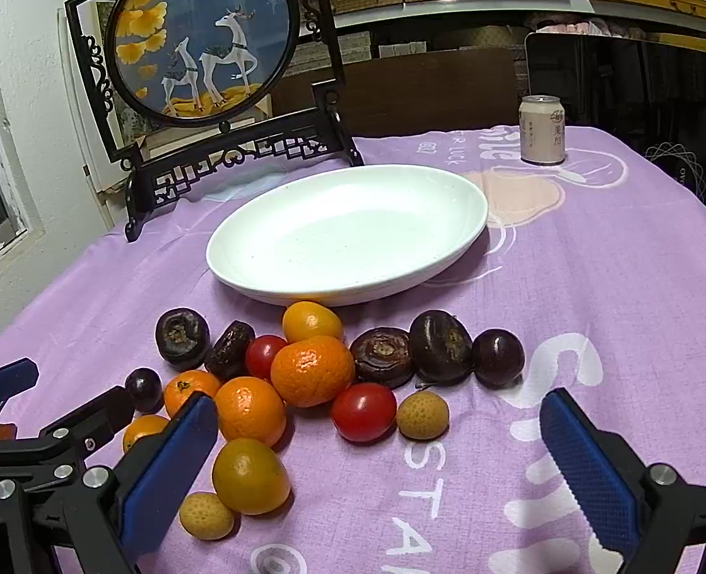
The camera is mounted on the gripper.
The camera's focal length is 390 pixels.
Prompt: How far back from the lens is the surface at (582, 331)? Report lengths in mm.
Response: 210

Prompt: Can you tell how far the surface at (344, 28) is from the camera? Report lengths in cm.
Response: 110.6

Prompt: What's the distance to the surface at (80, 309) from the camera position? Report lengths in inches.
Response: 14.8

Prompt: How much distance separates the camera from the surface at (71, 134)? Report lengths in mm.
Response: 1118

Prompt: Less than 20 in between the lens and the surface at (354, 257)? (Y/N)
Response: Y

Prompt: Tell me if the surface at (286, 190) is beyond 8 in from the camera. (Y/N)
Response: Y

